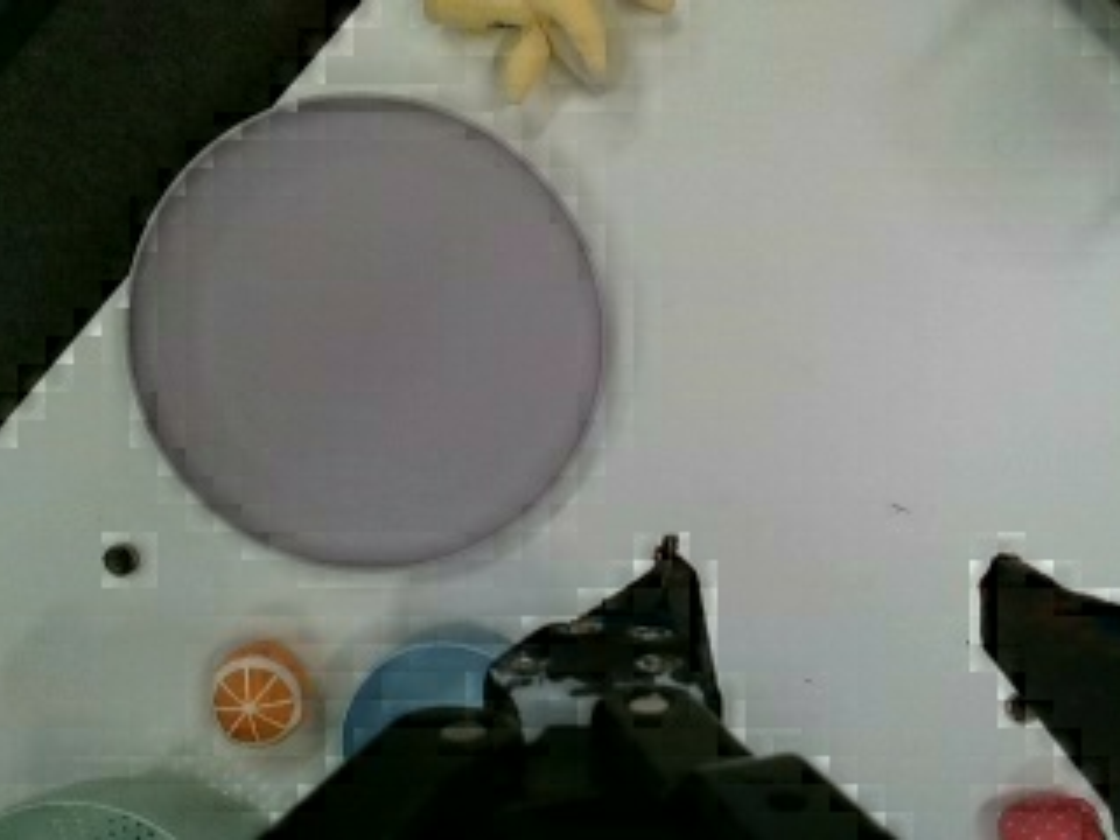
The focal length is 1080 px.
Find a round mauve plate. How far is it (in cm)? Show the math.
Pixel: (365, 327)
Edges: (131, 332), (603, 332)
Size in pixels = 603 - 131 = 472 px
Physical size ≈ 22.1 cm
Distance from the camera = focal length * physical size / size in pixels = 1080 * 22.1 / 472 = 50.6 cm
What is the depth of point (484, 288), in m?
0.522
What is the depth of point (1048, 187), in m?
0.546
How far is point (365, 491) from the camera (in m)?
0.519
